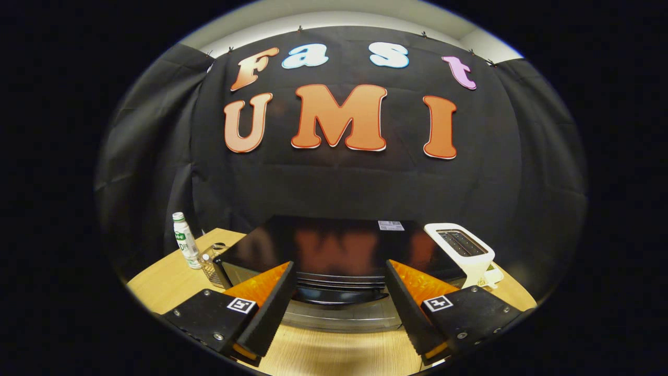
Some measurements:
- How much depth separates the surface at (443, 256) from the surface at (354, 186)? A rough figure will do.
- The gap is 42 cm.
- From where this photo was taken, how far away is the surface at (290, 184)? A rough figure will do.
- Its depth is about 63 cm.
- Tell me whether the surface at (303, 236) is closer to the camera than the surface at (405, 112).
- yes
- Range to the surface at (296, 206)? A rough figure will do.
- 65 cm from the camera.
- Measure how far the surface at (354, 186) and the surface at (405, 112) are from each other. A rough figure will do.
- The distance is about 38 cm.
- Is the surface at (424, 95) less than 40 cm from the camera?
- no
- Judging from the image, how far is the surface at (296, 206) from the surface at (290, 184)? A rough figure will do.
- I'd say 10 cm.
